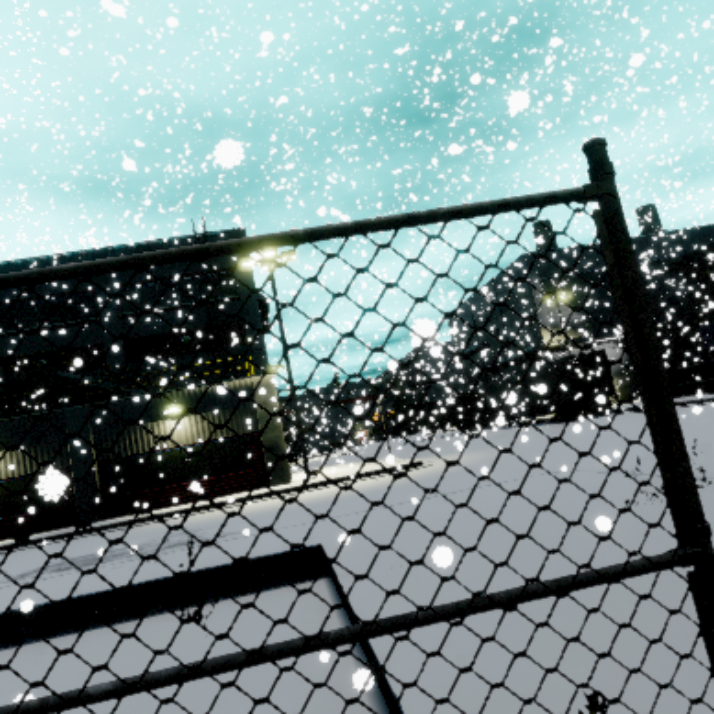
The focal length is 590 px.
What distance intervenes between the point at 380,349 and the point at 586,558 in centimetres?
435

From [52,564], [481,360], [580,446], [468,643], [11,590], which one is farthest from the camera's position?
[481,360]

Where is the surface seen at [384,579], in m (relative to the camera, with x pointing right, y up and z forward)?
(0.25, -2.14, 5.65)

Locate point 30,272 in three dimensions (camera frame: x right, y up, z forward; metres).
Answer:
(-0.84, 0.21, 1.47)

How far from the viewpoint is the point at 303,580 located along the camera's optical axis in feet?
27.5

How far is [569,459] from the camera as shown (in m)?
15.9

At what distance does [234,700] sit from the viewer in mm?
4624

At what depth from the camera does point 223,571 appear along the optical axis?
816cm

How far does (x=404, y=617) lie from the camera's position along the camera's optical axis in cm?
146

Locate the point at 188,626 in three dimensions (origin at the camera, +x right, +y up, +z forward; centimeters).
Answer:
(-207, -329, 705)

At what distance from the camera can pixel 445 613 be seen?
1.47 meters

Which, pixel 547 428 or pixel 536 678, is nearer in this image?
pixel 536 678

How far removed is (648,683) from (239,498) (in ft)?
66.7

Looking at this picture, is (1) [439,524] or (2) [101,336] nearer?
(1) [439,524]

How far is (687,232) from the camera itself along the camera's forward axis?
57.7 metres

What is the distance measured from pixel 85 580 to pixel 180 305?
87.4 ft

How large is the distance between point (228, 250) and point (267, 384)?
24.7m

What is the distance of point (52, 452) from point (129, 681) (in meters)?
26.4

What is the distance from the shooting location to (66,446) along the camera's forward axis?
24545 mm

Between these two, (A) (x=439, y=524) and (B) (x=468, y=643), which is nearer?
(B) (x=468, y=643)

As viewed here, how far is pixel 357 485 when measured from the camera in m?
20.7

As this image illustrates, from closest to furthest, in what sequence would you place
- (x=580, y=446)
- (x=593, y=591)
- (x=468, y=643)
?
(x=468, y=643)
(x=593, y=591)
(x=580, y=446)

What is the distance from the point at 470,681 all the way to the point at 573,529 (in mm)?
3545
